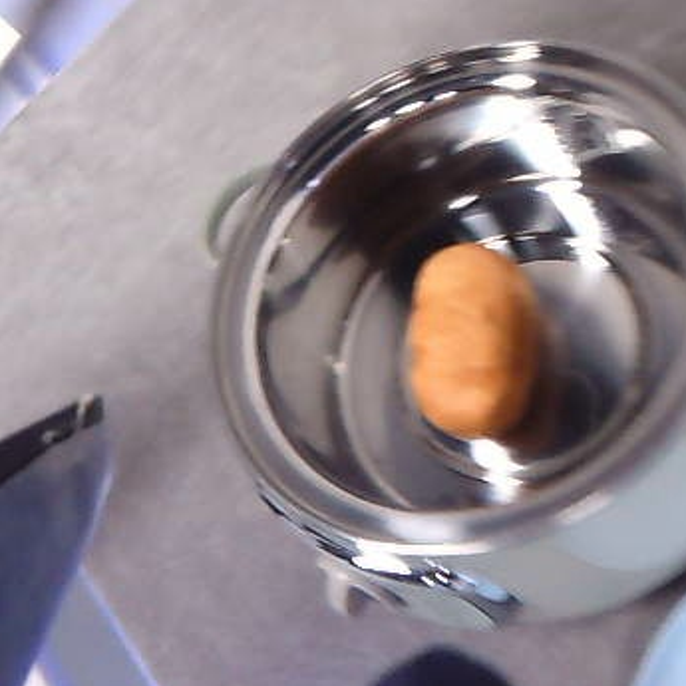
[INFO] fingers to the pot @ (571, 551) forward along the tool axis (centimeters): 14.9
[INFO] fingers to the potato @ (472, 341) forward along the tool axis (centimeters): 22.9
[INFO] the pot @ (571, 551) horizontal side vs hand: right
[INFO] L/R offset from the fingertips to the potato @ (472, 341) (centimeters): 2.0 to the right
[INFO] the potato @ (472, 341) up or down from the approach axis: down
